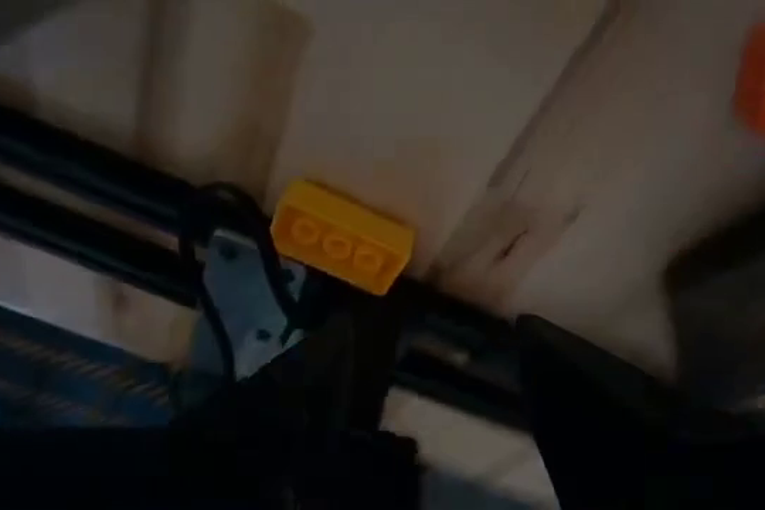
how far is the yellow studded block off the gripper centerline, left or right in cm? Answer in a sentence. The sideways correction needed to align the end effector with the yellow studded block is 3.9 cm to the left.
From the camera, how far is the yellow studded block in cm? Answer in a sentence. The yellow studded block lies at roughly 21.4 cm from the camera.
